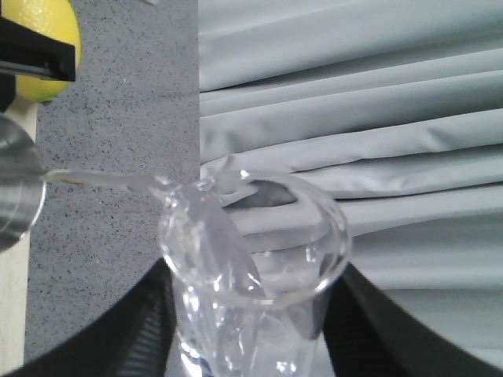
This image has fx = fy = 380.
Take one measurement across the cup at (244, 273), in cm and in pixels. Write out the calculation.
Physical span: about 4.4 cm
Opposite edges: (174, 273), (340, 273)
Span in pixels = 340 - 174 = 166 px
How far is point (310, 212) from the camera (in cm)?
20.4
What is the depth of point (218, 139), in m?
0.62
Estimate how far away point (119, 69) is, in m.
0.44
